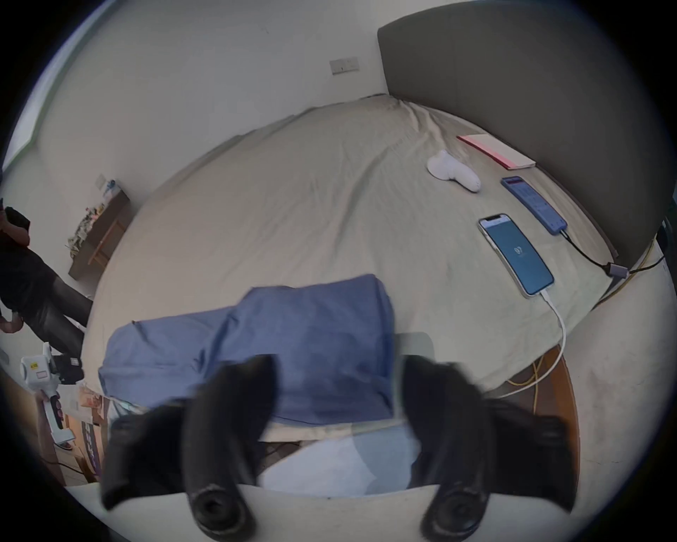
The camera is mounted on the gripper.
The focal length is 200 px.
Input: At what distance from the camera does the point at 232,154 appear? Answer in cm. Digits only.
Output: 79.5
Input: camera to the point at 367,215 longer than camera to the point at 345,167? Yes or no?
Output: no
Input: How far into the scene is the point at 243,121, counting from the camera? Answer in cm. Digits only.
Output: 97.9
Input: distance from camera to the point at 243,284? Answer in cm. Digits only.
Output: 30.0
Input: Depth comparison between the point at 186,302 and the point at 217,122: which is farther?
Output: point at 217,122
